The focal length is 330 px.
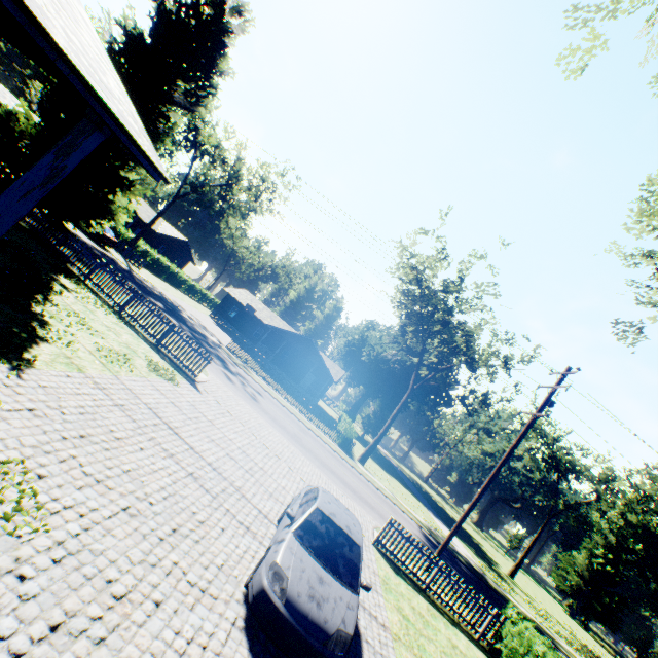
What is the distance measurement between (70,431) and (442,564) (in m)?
13.6

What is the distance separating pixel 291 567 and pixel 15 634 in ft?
11.8

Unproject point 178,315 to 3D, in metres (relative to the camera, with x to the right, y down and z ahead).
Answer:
(-12.60, -1.16, 27.53)

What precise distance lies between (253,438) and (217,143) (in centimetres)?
3575

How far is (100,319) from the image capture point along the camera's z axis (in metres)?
12.7

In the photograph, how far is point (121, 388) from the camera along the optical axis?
358 inches

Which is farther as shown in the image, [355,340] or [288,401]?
[355,340]

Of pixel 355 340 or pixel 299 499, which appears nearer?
pixel 299 499

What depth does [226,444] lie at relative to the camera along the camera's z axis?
11.0 meters

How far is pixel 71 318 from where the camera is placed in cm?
1073

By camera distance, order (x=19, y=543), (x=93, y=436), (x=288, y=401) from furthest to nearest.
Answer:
(x=288, y=401), (x=93, y=436), (x=19, y=543)

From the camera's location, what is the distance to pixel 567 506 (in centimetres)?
3947

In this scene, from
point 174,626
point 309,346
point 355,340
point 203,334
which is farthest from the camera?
point 355,340

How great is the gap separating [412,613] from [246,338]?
41.0 meters

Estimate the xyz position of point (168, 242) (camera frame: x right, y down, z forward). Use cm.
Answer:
(-2456, -1326, 5022)

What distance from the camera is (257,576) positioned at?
18.2ft

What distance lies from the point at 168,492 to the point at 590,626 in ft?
352

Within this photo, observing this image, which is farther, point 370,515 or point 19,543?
point 370,515

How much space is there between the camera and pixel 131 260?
33281mm

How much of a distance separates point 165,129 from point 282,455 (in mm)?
18242

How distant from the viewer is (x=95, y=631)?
3656 mm

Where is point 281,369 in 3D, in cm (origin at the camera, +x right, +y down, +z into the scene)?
(-656, 557, 4516)

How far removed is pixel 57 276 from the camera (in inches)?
526
